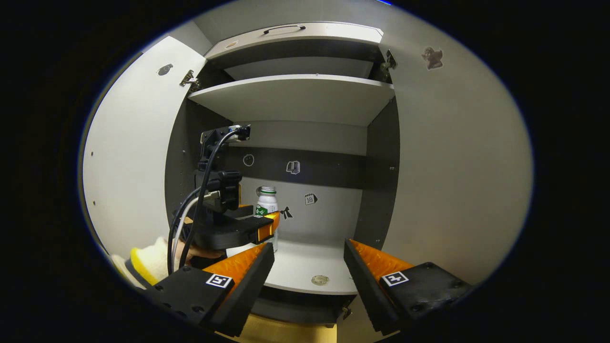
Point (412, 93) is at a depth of 13.1 centimeters.
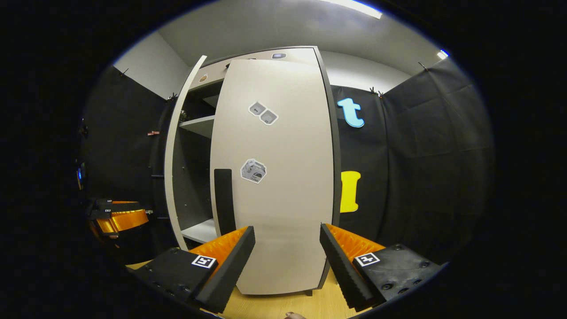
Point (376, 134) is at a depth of 82.2 centimeters.
